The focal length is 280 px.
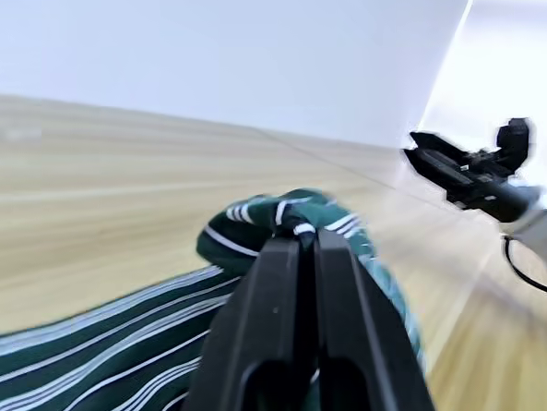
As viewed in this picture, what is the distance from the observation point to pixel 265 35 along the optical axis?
0.76 meters

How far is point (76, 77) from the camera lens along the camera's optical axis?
1.883ft

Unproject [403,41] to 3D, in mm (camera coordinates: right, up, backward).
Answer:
(482, 605, -1057)

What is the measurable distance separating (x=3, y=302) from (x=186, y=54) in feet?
2.08

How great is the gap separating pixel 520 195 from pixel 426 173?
0.10 meters

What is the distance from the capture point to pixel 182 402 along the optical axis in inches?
6.00

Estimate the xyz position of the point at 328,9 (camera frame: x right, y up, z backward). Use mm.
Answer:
(159, 556, -831)

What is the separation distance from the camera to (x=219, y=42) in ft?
2.30

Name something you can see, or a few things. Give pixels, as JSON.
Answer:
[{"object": "striped T-shirt", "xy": [260, 232]}]

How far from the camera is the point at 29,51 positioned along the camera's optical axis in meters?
0.52

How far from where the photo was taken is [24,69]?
52.4cm

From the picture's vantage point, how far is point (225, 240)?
12.1cm

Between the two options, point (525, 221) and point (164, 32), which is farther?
point (164, 32)

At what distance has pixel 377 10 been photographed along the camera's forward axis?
928 millimetres

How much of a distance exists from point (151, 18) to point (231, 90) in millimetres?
235

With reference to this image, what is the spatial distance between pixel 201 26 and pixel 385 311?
29.83 inches

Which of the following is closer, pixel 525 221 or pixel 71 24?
pixel 525 221

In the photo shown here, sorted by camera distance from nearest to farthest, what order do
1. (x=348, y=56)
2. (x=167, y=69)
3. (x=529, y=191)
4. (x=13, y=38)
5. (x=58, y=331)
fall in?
(x=58, y=331) < (x=529, y=191) < (x=13, y=38) < (x=167, y=69) < (x=348, y=56)
